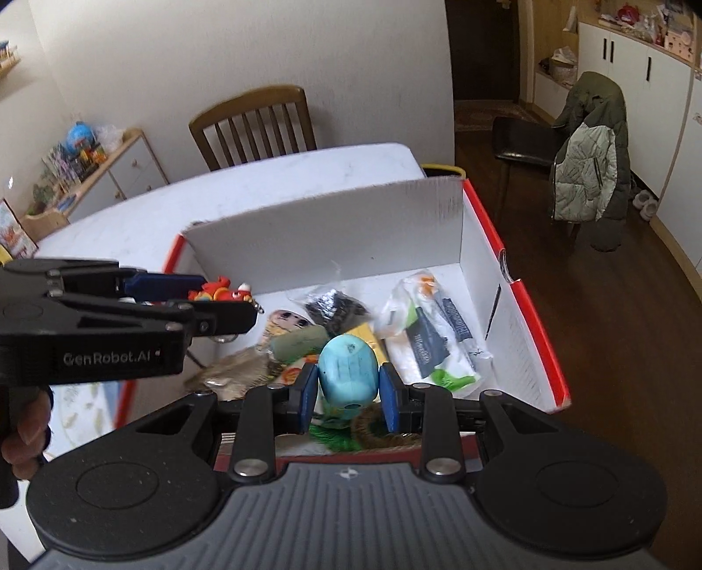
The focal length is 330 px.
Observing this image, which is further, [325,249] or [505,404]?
[325,249]

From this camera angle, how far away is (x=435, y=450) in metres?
0.063

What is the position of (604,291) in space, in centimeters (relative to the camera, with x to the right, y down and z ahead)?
(110.0, -0.2, 109.0)

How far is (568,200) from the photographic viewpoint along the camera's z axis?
3.189 feet

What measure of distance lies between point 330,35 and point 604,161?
1039mm

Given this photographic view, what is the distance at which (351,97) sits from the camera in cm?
109.2

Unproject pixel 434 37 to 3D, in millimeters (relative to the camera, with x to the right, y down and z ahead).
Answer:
(314, -925, 894)

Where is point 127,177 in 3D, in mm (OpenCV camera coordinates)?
(-870, -452, 1023)

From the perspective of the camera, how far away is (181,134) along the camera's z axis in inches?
44.97

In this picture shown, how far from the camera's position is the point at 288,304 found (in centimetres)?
35.2

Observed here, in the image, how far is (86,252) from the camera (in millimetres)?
560

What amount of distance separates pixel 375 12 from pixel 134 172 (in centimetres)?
110.5

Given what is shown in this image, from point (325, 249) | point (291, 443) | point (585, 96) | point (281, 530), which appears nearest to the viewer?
point (281, 530)

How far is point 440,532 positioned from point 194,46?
1386mm

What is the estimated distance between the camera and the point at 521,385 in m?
0.198

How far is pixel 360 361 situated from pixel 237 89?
1274 mm

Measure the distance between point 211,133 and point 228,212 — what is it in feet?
2.687

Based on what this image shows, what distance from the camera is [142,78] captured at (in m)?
0.913

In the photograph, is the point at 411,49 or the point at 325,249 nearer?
the point at 325,249

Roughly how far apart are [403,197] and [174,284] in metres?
0.202

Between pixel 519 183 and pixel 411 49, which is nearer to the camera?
pixel 411 49

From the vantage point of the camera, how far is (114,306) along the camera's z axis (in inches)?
4.18

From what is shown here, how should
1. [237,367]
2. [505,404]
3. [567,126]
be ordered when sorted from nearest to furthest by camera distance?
[505,404] → [237,367] → [567,126]
